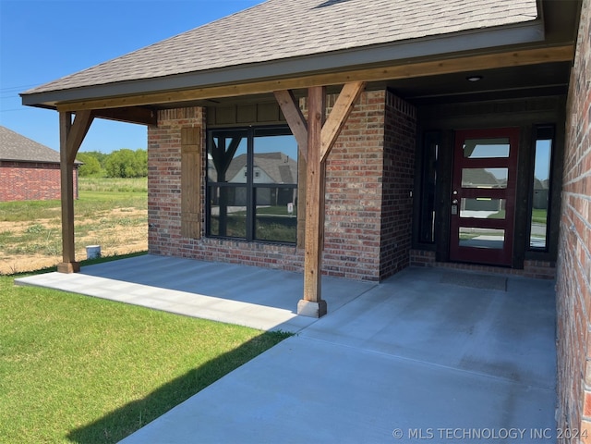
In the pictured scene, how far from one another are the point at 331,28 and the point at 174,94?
214 centimetres

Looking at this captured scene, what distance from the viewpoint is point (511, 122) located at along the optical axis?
662 cm

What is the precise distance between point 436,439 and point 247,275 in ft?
14.9

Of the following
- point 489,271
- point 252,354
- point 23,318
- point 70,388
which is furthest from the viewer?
point 489,271

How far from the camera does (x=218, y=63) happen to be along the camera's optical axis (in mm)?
4871

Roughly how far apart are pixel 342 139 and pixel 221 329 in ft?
11.4

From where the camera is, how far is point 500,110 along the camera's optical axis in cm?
666

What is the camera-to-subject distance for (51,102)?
21.2ft

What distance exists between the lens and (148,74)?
541 centimetres

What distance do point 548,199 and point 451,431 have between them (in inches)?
200

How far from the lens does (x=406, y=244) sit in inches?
288

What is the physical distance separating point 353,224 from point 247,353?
3.24m

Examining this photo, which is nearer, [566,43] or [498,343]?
[566,43]

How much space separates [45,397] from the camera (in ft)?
9.75

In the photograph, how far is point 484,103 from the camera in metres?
6.74

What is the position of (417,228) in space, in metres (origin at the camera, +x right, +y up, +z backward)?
(2.08, -0.10, -7.41)

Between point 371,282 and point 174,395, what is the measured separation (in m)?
3.82

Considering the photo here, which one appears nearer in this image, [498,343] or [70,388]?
[70,388]

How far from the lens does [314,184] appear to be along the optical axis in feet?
15.3

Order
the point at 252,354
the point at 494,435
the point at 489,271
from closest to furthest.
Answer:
the point at 494,435 < the point at 252,354 < the point at 489,271

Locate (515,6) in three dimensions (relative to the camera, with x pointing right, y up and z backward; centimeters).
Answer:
(178, 174, -353)

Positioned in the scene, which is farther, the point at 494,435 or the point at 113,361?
the point at 113,361

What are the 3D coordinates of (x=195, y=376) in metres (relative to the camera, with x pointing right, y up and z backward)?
(-0.75, -1.16, -3.28)
